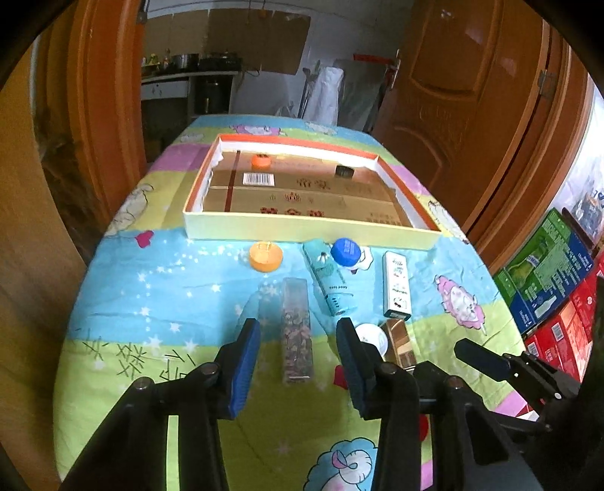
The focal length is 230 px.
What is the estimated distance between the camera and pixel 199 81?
1187 millimetres

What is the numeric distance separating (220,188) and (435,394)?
0.29 m

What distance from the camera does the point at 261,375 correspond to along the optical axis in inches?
5.74

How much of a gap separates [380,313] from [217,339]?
0.14 meters

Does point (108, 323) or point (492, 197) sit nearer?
point (108, 323)

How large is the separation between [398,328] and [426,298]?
7.7 cm

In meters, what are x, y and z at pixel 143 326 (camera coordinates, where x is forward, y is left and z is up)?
(0.144, 0.119, -0.048)

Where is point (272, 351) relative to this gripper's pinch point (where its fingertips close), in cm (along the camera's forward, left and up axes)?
(3.0, 1.9, -2.9)

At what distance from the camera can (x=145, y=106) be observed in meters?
1.18

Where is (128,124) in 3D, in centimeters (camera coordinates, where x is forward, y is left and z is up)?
(19.7, 22.3, 18.2)

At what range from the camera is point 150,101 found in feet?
3.85

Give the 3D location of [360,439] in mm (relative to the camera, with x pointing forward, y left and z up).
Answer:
(125, -43, -123)

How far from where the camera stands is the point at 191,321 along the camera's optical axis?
0.521 feet

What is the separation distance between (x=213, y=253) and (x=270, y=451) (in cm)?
17.1

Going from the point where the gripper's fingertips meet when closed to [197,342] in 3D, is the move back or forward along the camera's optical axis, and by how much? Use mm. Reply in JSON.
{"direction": "forward", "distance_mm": 20}

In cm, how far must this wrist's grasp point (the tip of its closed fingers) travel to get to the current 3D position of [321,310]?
6.4

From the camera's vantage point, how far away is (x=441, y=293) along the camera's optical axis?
232mm

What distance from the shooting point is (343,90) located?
1.59m

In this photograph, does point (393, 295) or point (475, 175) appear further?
point (475, 175)

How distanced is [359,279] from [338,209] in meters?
0.11

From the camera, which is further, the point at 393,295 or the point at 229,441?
the point at 393,295

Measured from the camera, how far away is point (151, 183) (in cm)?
25.9

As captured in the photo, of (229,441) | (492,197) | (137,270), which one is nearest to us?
(229,441)

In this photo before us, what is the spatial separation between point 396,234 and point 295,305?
152mm

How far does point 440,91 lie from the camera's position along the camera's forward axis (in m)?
0.57

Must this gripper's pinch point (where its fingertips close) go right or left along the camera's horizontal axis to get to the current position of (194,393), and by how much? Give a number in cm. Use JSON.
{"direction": "left", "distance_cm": 3.5}

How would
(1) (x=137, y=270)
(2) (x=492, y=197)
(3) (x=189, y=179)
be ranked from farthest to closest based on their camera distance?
1. (2) (x=492, y=197)
2. (3) (x=189, y=179)
3. (1) (x=137, y=270)
